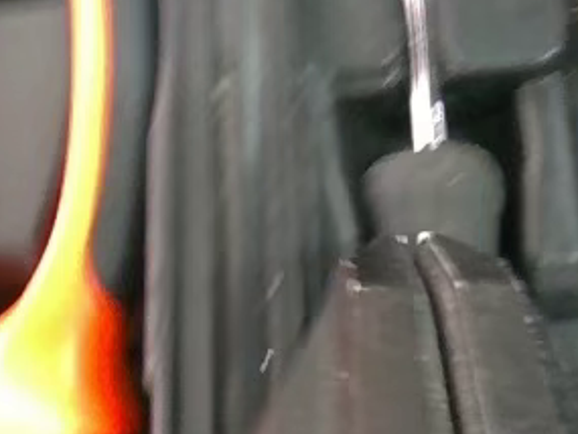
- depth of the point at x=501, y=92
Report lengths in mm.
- 110 mm
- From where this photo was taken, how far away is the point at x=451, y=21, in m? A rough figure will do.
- 0.11 m
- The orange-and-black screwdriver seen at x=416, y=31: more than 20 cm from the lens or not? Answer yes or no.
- no
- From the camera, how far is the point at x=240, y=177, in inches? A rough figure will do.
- 4 in
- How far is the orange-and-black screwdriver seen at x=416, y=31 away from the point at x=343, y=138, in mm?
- 19 mm
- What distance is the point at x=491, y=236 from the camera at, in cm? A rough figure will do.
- 11 cm
